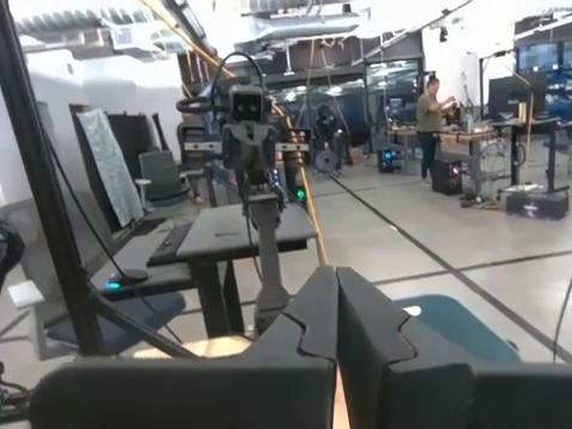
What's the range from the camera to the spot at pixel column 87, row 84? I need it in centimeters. 532.5 centimeters
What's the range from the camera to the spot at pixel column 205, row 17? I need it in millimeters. 4815 millimeters
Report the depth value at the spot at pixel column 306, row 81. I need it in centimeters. 599.2 centimeters
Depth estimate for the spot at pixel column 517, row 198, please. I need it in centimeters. 414.3 centimeters
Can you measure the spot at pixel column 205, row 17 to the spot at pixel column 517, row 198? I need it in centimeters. 426.6 centimeters
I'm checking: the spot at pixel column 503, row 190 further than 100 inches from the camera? yes
